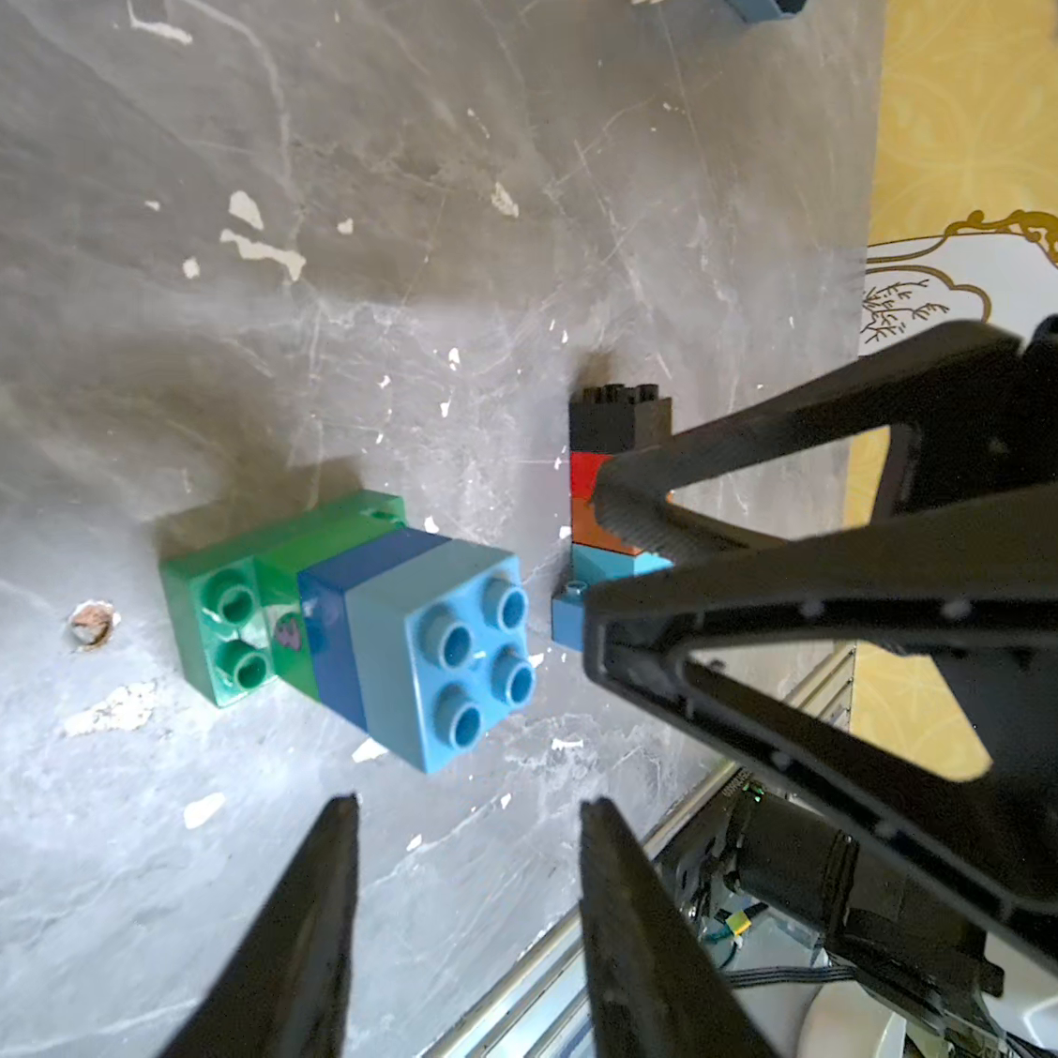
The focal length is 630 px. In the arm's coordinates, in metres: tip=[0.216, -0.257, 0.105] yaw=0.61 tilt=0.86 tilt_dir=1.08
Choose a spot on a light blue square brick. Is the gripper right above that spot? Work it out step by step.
Light blue square brick: pixel (450, 660)
Going straight down, the gripper lands at: (225, 679)
Error right in the picture ≈ 0.016 m
Error up in the picture ≈ 0.017 m
Picture right, in the arm's axes = (cos(yaw), sin(yaw)) = (cos(0.61), sin(0.61)) = (0.820, 0.573)
Picture up, in the arm's axes = (-sin(yaw), cos(yaw)) = (-0.573, 0.820)
Move = error right * picture right + error up * picture up = 0.016 * (0.820, 0.573) + 0.017 * (-0.573, 0.820) = (0.003, 0.023) m
Goal = tip + move = (0.216, -0.257) + (0.003, 0.023) = (0.219, -0.234) m
Distance to move = sqrt(0.003^2 + 0.023^2) = 0.023 m
Lined up (within 0.02 m)? 0.023 >= 0.02, so no
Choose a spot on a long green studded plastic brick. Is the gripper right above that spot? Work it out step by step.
Long green studded plastic brick: pixel (228, 630)
Going straight down, the gripper lands at: (225, 679)
Error right in the picture ≈ 0.001 m
Error up in the picture ≈ 0.012 m
Picture right, in the arm's axes = (cos(yaw), sin(yaw)) = (cos(0.61), sin(0.61)) = (0.820, 0.573)
Picture up, in the arm's axes = (-sin(yaw), cos(yaw)) = (-0.573, 0.820)
Move = error right * picture right + error up * picture up = 0.001 * (0.820, 0.573) + 0.012 * (-0.573, 0.820) = (-0.006, 0.010) m
Goal = tip + move = (0.216, -0.257) + (-0.006, 0.010) = (0.210, -0.247) m
Distance to move = sqrt((-0.006)^2 + 0.010^2) = 0.012 m
Lined up (within 0.02 m)? 0.012 < 0.02, so yes
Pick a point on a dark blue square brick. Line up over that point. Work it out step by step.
Dark blue square brick: pixel (336, 634)
Going straight down, the gripper lands at: (225, 679)
Error right in the picture ≈ 0.010 m
Error up in the picture ≈ 0.016 m
Picture right, in the arm's axes = (cos(yaw), sin(yaw)) = (cos(0.61), sin(0.61)) = (0.820, 0.573)
Picture up, in the arm's axes = (-sin(yaw), cos(yaw)) = (-0.573, 0.820)
Move = error right * picture right + error up * picture up = 0.010 * (0.820, 0.573) + 0.016 * (-0.573, 0.820) = (-0.001, 0.019) m
Goal = tip + move = (0.216, -0.257) + (-0.001, 0.019) = (0.215, -0.238) m
Distance to move = sqrt((-0.001)^2 + 0.019^2) = 0.019 m
Lined up to begin with (within 0.02 m)? 0.019 < 0.02, so yes
